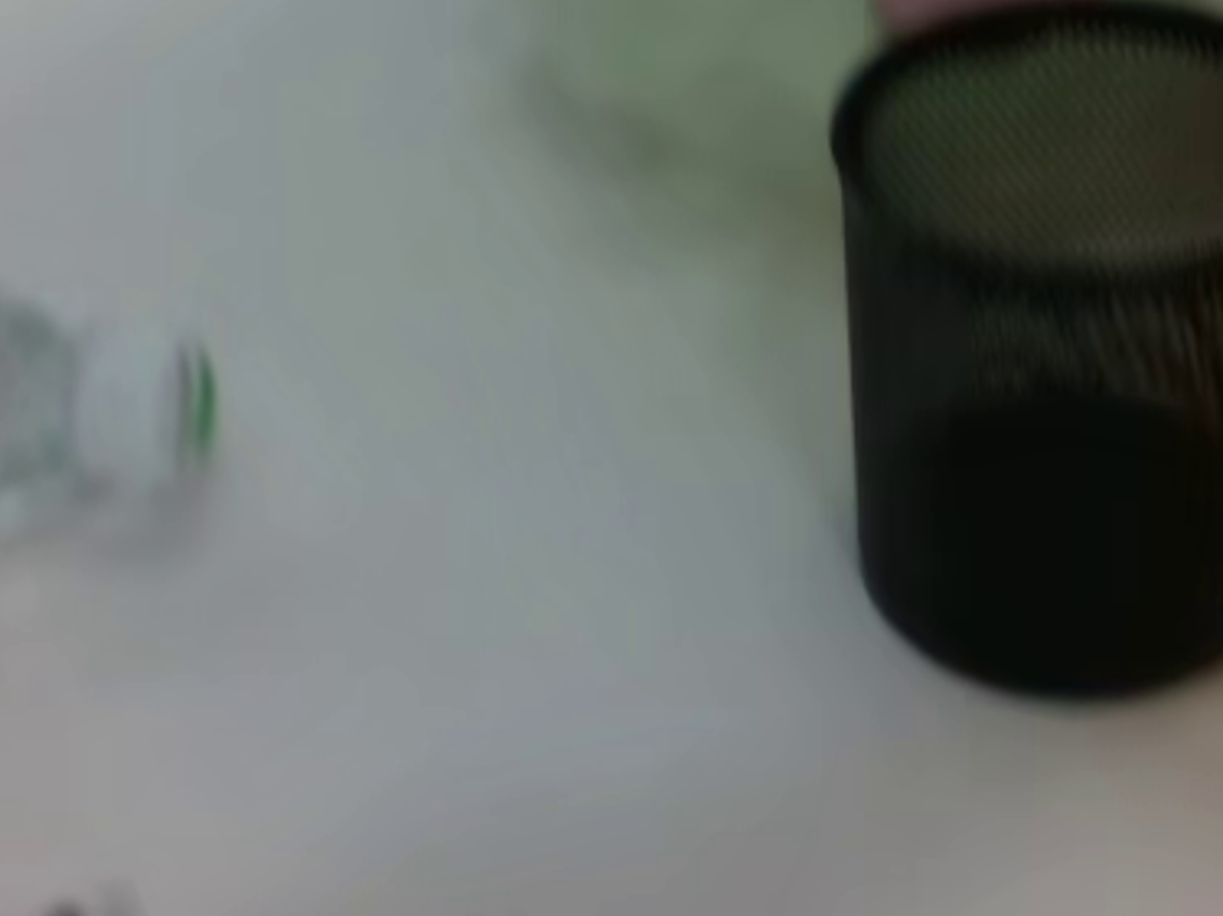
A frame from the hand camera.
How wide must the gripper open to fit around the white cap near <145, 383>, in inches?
Around 1.1 in, I'd say.
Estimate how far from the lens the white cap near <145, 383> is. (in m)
Roughly 0.386 m.
